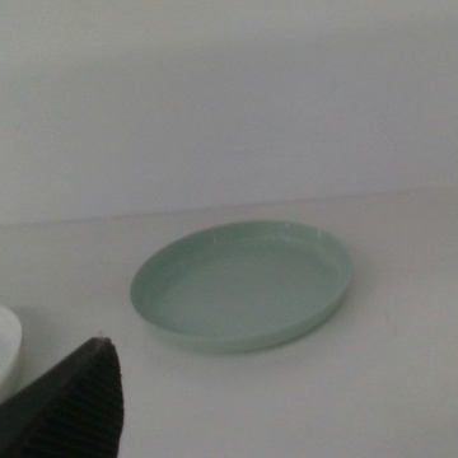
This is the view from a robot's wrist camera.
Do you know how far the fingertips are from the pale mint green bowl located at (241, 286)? Distance is 367 mm.
